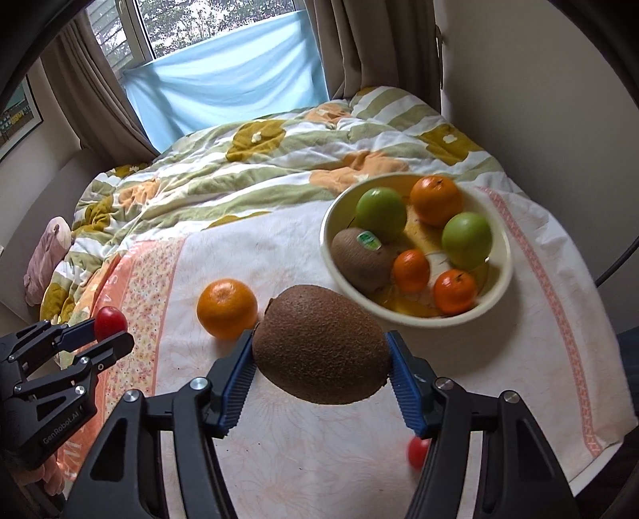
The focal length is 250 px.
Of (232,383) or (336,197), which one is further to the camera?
(336,197)

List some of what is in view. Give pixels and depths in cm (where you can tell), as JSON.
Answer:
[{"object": "cream bowl", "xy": [497, 288], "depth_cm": 17.2}, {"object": "pink soft toy", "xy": [48, 256]}, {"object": "blue sheet", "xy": [227, 87], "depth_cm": 100.5}, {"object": "large brown kiwi", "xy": [321, 346], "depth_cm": 8.8}, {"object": "small red tomato", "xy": [417, 450], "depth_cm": 12.6}]

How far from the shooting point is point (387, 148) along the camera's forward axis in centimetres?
63.5

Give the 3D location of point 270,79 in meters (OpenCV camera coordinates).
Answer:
(-0.268, -1.063, 1.013)

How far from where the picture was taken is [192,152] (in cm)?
92.2

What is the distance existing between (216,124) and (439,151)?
1220 mm

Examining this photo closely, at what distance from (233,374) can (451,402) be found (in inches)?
2.94

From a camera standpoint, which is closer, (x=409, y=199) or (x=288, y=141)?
(x=409, y=199)

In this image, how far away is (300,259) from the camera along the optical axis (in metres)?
0.264

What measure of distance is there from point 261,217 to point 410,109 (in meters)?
0.817

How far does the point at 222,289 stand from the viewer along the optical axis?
20.7 centimetres

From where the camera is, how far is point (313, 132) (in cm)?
69.7

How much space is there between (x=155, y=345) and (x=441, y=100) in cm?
149.7

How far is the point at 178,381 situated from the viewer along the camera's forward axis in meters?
0.205

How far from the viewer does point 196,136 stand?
0.944 m

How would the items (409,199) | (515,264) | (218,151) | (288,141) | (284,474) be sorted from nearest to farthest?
(284,474) < (515,264) < (409,199) < (288,141) < (218,151)

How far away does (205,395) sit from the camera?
6.8cm

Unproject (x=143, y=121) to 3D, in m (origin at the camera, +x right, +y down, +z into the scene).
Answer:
(-1.103, -0.946, 1.005)
